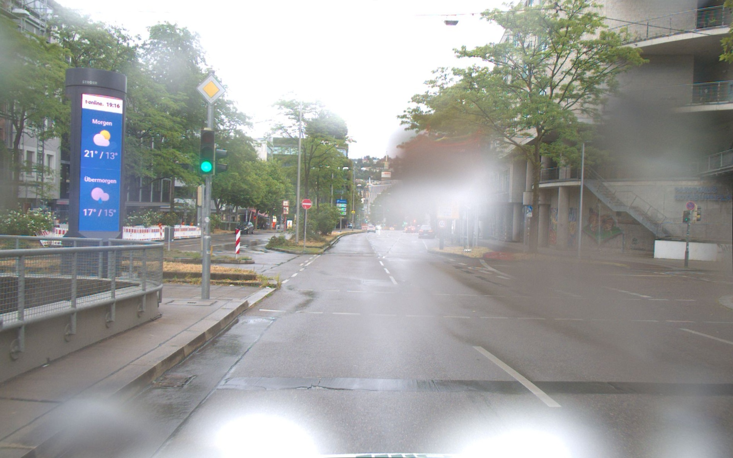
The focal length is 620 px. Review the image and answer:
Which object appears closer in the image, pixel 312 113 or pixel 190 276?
pixel 190 276

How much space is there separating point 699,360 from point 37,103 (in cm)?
3328

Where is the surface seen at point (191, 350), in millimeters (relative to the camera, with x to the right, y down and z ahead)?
(-2222, 1461, 7556)

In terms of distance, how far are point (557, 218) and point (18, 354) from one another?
47712 millimetres

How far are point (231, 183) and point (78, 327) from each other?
72.5m

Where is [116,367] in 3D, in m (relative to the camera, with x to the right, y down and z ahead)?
(-2.59, 1.37, 6.23)

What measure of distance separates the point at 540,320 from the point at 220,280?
8.39 meters

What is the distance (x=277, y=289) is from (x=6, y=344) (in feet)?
33.4

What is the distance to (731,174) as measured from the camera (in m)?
35.6

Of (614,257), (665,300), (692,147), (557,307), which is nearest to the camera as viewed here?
(557,307)

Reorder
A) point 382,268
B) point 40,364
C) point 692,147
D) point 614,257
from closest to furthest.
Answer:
point 40,364 → point 382,268 → point 614,257 → point 692,147

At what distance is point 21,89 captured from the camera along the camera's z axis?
28.5 m

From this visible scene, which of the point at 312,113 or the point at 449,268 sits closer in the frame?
the point at 449,268

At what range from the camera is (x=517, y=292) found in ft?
53.4

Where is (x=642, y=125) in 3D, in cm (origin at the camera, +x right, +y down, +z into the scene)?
(1829, -645, 4177)

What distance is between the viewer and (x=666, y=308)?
13.5 meters

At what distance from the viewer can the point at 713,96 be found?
140 feet

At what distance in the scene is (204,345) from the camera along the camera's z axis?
8.19 meters

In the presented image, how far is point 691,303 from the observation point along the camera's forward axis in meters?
14.6

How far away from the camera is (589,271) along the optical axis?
86.7 ft

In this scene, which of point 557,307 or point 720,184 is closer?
point 557,307

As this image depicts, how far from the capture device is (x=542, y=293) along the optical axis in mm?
16311

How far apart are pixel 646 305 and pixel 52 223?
107ft
